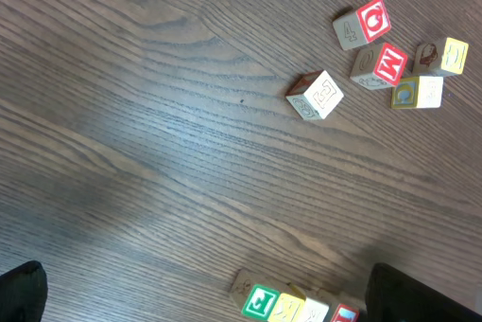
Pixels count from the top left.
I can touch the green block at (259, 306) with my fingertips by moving 5.1 cm to the right, 15.5 cm down and 12.1 cm forward.
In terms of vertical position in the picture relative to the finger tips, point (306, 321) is further down.
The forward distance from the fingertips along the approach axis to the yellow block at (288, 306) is 12.7 cm.
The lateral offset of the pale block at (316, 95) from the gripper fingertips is 9.6 cm to the right.
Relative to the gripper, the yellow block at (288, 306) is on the right.
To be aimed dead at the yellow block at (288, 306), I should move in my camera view down.
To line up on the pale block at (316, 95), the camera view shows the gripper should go up.
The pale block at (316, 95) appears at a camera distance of 25.8 cm.
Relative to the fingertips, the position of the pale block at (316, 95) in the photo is higher.
